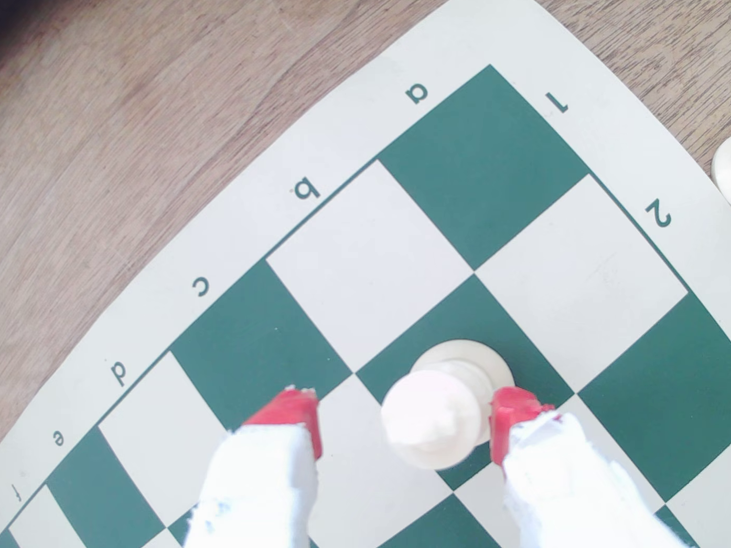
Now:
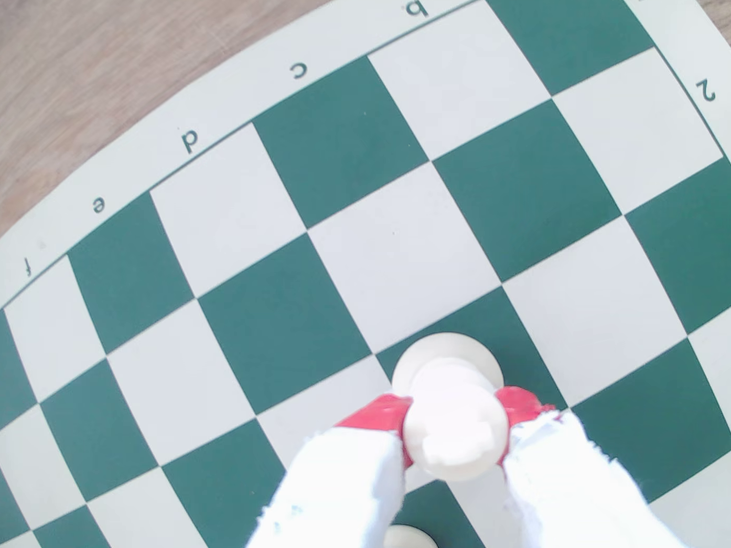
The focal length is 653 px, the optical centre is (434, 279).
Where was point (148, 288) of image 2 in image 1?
[121, 517]
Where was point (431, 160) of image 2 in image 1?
[354, 372]
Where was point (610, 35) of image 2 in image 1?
[533, 173]
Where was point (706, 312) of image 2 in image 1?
[685, 473]
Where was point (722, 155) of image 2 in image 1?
[687, 292]
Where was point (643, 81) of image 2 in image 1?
[580, 224]
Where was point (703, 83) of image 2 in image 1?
[654, 205]
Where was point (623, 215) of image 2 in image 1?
[575, 393]
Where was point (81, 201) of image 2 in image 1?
[43, 435]
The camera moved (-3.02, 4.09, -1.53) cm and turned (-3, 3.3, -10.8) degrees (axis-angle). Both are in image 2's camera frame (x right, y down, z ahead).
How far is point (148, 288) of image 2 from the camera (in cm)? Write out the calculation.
In image 1: (121, 517)
Lens distortion: too large to triangulate
Depth ≈ 17.2 cm
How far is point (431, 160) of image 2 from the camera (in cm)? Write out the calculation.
In image 1: (354, 372)
Lens distortion: small
Corrected for the turn = (354, 372) rotated by (3, -3.3, 10.8) degrees = (303, 318)
Parallax in y = 318 − 160 = 158 px
Pixels from centre = 318 − 279 = 39 px
Depth = (focal length × move down − pixels from centre × move ahead) ÷ parallax = (653 × 4.09 − 39 × (-1.53)) ÷ 158 = (2670.77 − (-59.67)) ÷ 158 = 2730.44 ÷ 158 = 17.3 cm
